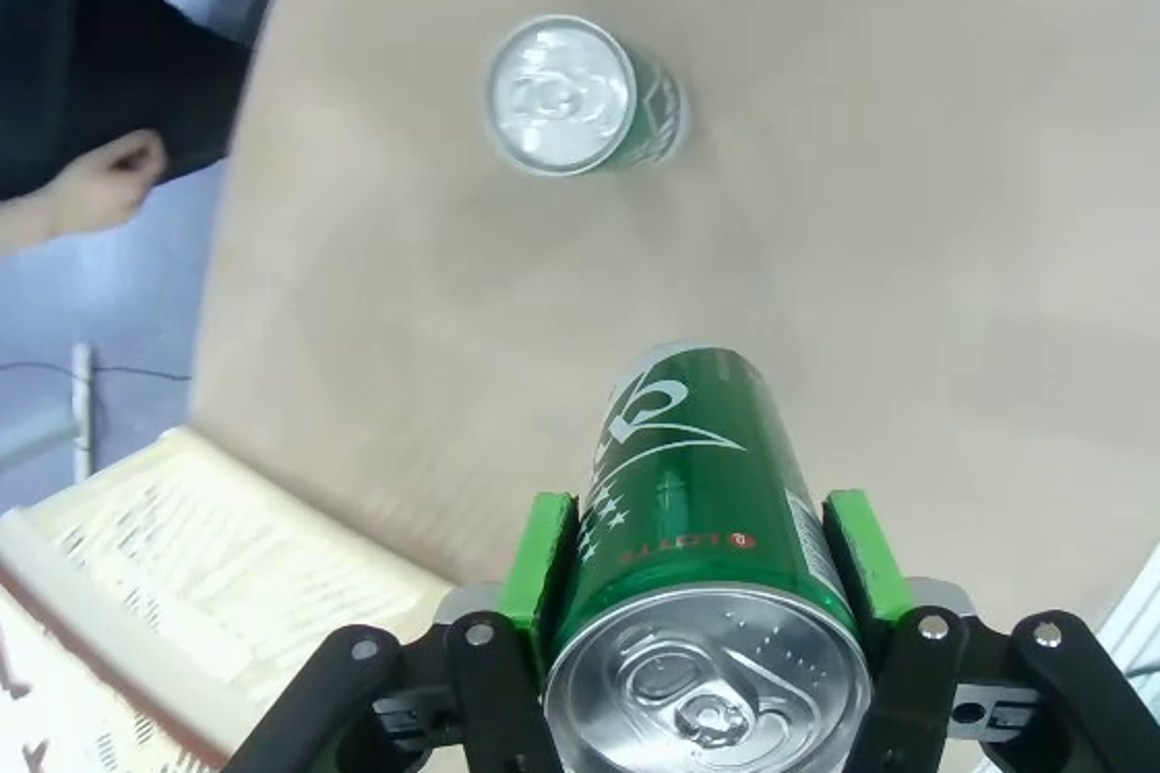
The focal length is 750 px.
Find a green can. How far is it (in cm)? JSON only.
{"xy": [710, 668], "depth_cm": 9.8}
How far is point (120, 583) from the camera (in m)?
0.319
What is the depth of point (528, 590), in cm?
11.0
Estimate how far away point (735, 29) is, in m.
0.336
